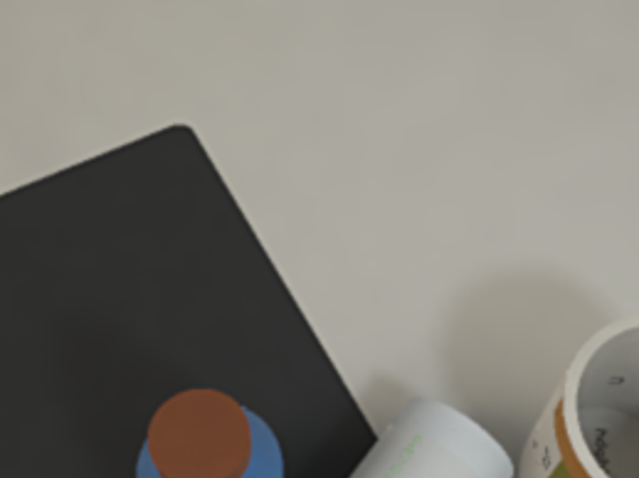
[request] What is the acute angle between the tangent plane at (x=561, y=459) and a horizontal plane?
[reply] 88 deg
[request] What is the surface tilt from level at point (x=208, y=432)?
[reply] 0 deg
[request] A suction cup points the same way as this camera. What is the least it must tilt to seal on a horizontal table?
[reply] 29 deg
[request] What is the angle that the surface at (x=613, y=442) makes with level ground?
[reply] 0 deg
